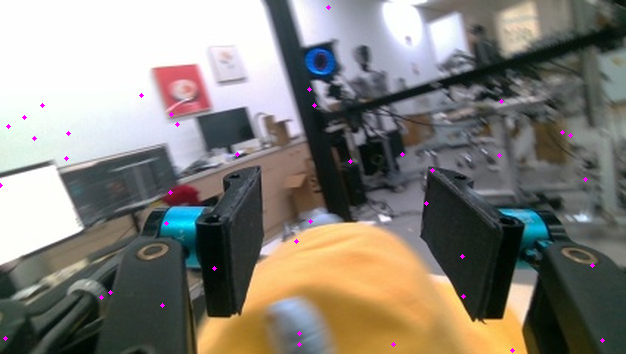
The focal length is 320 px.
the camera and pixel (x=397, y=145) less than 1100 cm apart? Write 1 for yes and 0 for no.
1

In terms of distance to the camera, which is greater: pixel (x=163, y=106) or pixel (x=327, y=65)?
pixel (x=163, y=106)

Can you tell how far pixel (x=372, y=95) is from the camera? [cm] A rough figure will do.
362 cm

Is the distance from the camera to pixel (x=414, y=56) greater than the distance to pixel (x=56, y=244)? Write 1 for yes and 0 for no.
1

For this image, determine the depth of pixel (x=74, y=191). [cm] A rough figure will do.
154 cm

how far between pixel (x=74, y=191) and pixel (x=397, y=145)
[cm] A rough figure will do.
359 cm

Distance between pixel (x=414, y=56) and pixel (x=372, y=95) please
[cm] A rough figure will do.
211 cm

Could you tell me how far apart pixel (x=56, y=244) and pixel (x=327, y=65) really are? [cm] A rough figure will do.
140 cm

